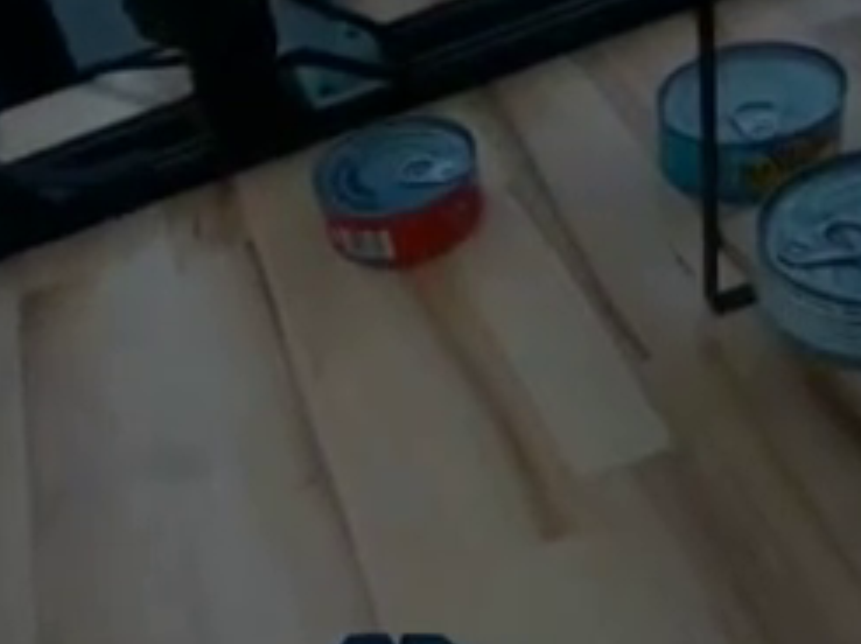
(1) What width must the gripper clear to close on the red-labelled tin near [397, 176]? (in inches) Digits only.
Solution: 3.2
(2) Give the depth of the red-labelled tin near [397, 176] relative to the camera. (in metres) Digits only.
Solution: 0.582
